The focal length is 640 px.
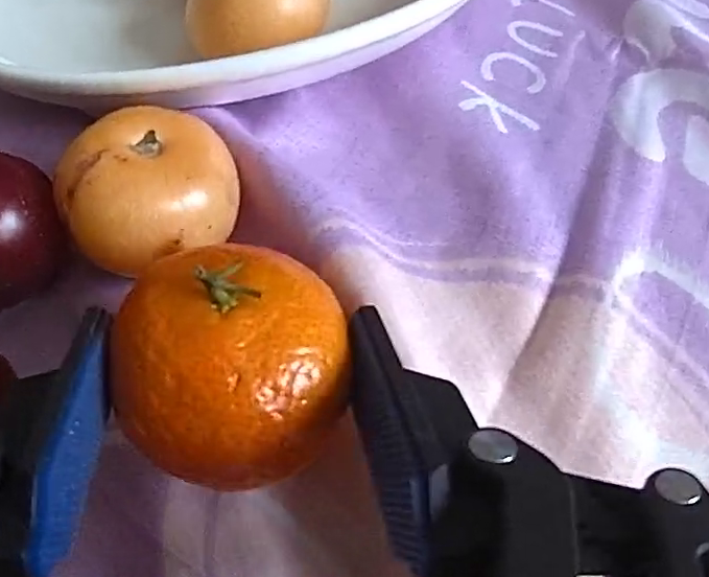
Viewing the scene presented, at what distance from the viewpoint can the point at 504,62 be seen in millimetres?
212

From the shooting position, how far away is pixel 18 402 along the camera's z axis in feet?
0.276

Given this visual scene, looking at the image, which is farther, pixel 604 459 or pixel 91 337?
pixel 604 459

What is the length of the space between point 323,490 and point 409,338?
39 millimetres

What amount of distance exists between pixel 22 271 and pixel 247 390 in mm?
77

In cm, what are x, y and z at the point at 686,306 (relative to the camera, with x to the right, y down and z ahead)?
(9.1, 0.9, 15.9)

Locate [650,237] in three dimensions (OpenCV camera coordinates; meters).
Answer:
(0.086, -0.011, 0.172)

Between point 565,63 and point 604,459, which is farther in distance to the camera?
point 565,63

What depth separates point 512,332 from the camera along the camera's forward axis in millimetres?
156

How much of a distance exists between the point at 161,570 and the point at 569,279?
0.120 meters

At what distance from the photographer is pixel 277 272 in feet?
0.363

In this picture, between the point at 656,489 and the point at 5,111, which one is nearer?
the point at 656,489

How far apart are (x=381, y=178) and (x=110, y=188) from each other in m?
0.079

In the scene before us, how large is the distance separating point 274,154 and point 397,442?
0.095m

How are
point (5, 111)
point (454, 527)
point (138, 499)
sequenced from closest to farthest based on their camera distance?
point (454, 527), point (138, 499), point (5, 111)

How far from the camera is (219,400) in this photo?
0.097 metres

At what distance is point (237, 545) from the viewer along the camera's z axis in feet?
0.413

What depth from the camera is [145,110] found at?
0.147 meters

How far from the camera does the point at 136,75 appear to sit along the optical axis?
151mm

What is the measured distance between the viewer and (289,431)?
3.96 inches

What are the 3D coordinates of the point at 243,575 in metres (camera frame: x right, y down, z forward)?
(-0.020, 0.060, 0.122)

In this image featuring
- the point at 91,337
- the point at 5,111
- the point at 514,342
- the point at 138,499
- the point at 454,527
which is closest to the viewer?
the point at 454,527
